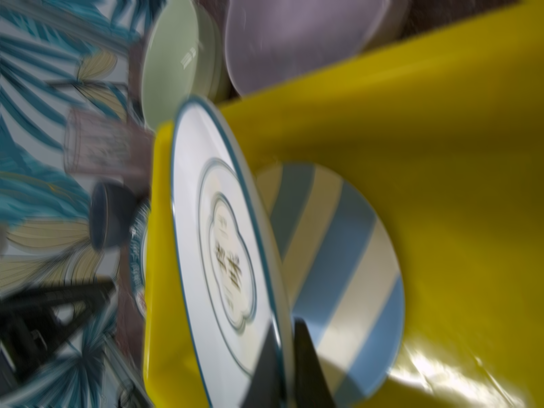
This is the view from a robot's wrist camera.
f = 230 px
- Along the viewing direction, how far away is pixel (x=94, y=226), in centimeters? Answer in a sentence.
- The distance between the camera and pixel (x=94, y=226) comes out to 53.6 cm.
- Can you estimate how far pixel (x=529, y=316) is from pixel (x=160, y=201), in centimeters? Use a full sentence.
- A string stretched from pixel (x=160, y=201) to pixel (x=529, y=316) would measure 28.8 cm.
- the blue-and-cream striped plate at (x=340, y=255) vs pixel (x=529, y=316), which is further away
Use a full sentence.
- In this photo, of the blue-and-cream striped plate at (x=340, y=255) and pixel (x=529, y=316), the more distant one is the blue-and-cream striped plate at (x=340, y=255).
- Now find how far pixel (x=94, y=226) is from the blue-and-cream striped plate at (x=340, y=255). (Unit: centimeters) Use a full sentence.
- From the blue-and-cream striped plate at (x=340, y=255) to pixel (x=94, y=226) it is 56.8 cm.
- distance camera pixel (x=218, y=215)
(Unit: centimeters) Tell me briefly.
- From the lens, pixel (x=218, y=215) is about 15.7 cm away.
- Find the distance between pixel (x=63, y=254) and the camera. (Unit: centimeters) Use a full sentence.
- In this image, the depth of pixel (x=63, y=254) is roughly 59.2 cm.
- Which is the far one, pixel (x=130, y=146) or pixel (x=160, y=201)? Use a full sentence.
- In this photo, of pixel (x=130, y=146) and pixel (x=160, y=201), the more distant one is pixel (x=130, y=146).
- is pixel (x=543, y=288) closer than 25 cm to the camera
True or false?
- True.
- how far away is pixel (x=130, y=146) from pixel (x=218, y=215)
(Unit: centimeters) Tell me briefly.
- Pixel (x=218, y=215) and pixel (x=130, y=146) are 25.8 cm apart.
